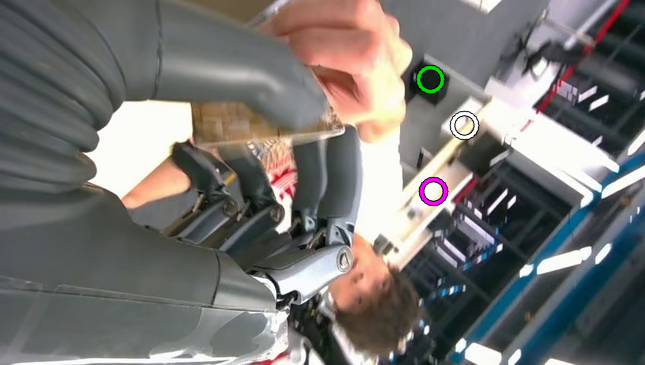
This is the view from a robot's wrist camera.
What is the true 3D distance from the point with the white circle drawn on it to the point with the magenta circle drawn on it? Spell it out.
Sixty centimetres
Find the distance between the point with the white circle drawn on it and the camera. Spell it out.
Two hundred forty-six centimetres
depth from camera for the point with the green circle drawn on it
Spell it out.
Two hundred seventy-four centimetres
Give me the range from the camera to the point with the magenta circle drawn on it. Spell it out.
Two hundred seventy-six centimetres
